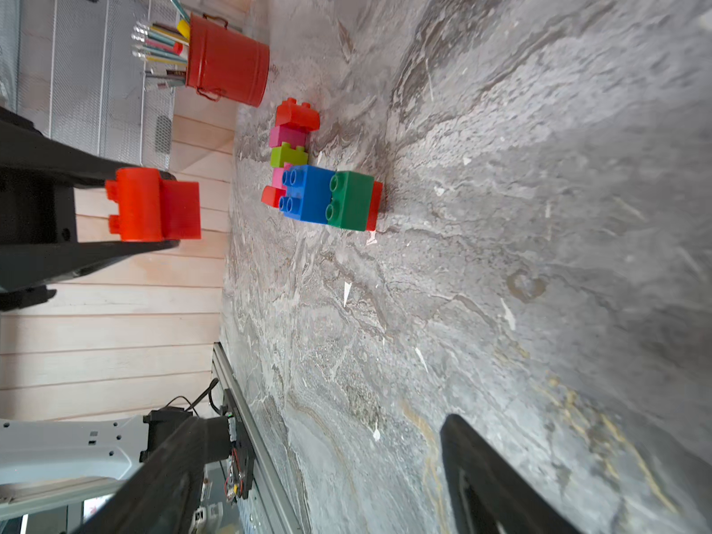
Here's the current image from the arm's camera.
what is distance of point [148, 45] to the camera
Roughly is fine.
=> 16 inches
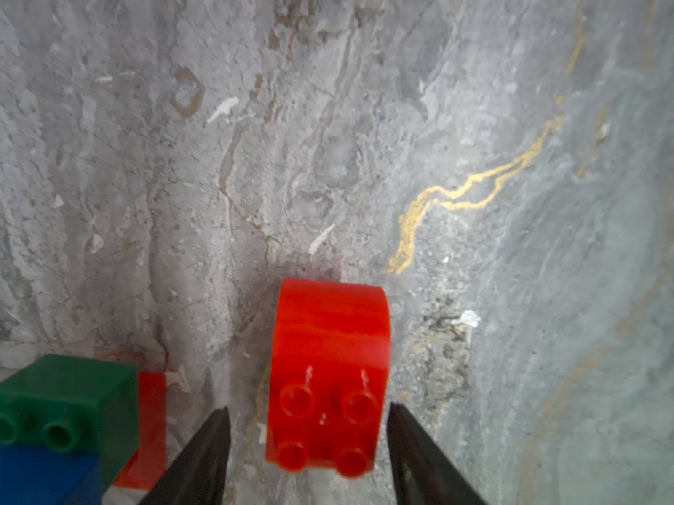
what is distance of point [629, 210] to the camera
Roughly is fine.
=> 4 inches
